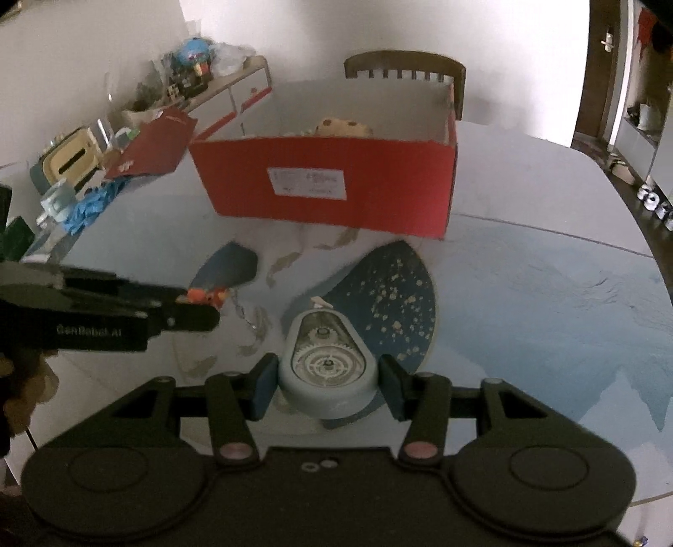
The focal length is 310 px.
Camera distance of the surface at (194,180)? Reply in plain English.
The camera is 466 millimetres from the surface at (194,180).
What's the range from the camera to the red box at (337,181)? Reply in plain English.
Looks like 283 millimetres.
